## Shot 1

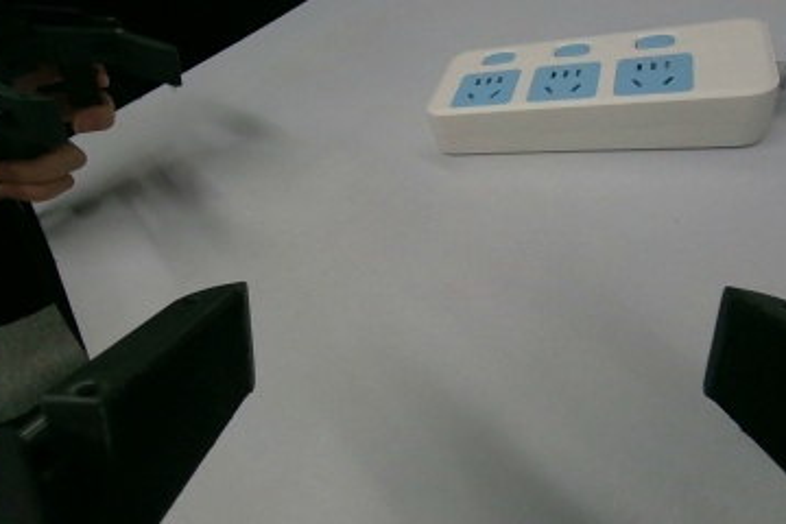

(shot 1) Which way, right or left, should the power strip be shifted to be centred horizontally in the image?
left

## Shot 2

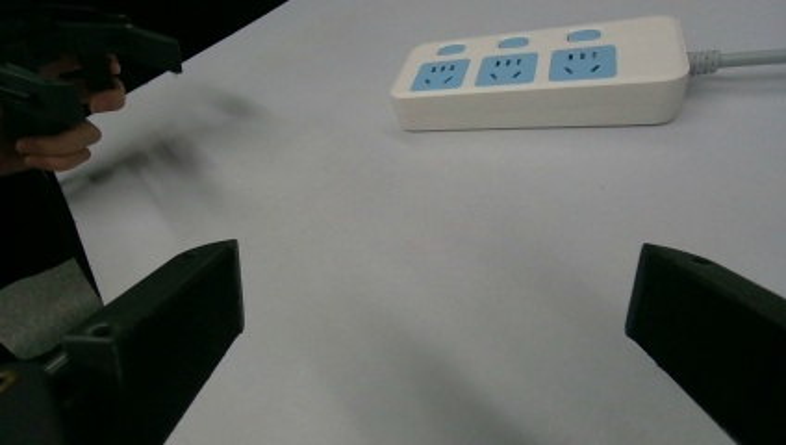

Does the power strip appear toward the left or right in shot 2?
right

